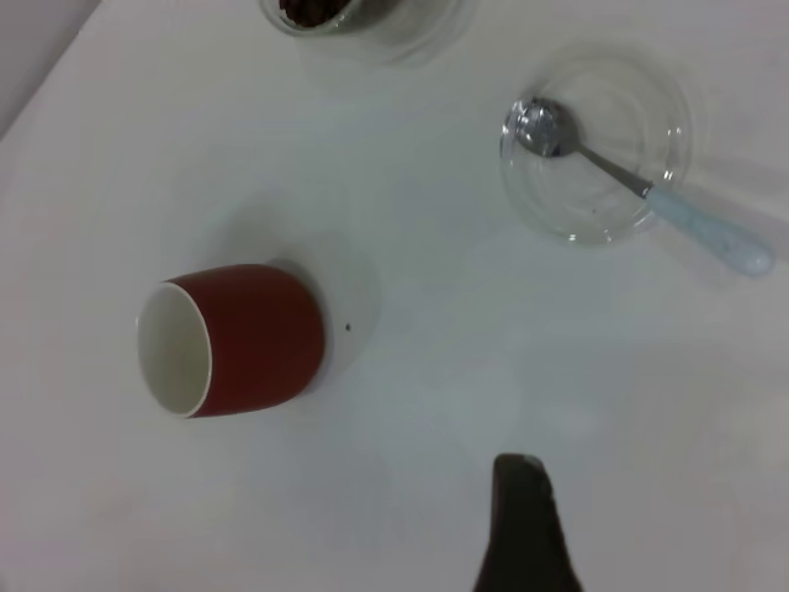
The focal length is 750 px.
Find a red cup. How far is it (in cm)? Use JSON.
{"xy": [231, 339], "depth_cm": 42.1}
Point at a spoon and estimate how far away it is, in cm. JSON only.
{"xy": [546, 130], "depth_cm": 35.9}
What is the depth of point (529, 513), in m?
0.103
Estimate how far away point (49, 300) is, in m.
0.730
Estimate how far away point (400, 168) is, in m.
0.427
